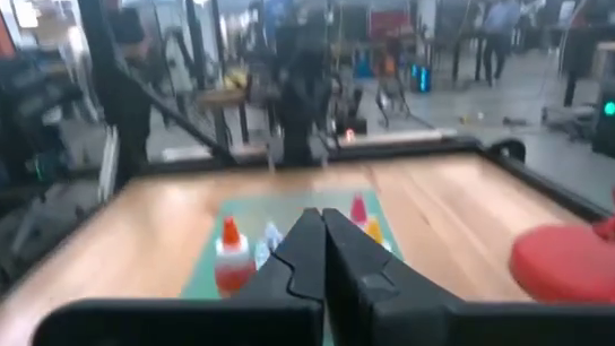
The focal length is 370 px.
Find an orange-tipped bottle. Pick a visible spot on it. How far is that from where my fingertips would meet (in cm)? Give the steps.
Where the fingertips would meet: at (319, 238), depth ≈ 10.9 cm
Orange-tipped bottle: at (233, 261), depth ≈ 28.8 cm
Forward = object depth - fingertip depth = 28.8 - 10.9 = 17.9 cm
Right of the fingertips ≈ -5.0 cm
Down from the fingertips ≈ 4.8 cm
Straight-line distance = √(forward² + right² + down²) = √(17.9² + (-5.0)² + 4.8²) = 19.2 cm
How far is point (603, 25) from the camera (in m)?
3.484
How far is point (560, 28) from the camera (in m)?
4.150
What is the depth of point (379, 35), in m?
4.923
